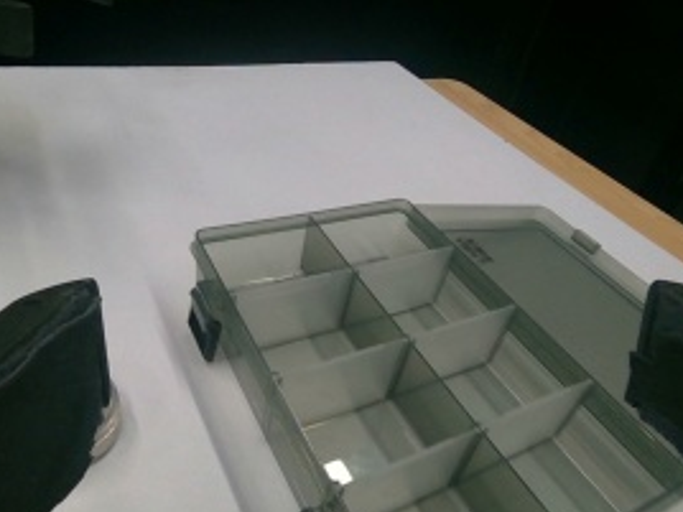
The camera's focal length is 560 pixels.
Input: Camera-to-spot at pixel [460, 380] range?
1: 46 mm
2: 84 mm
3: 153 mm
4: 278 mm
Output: 4
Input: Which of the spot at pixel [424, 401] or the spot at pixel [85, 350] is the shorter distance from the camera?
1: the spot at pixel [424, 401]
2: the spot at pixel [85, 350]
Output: 2
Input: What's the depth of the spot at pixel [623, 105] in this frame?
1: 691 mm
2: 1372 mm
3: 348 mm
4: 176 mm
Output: 2
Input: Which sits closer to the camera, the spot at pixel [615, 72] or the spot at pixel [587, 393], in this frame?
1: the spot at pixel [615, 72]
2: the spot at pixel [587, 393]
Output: 2
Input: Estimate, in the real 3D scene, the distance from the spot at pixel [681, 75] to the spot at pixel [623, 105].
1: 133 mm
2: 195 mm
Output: 1
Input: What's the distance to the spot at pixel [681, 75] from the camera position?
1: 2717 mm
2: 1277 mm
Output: 2
